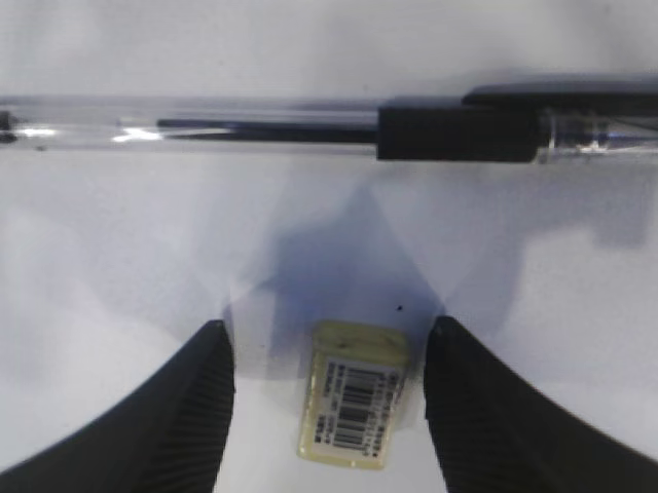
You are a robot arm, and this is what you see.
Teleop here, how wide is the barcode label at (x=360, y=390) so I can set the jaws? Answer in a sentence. Width-wise, the barcode label at (x=360, y=390) comes in at 1.6 centimeters.
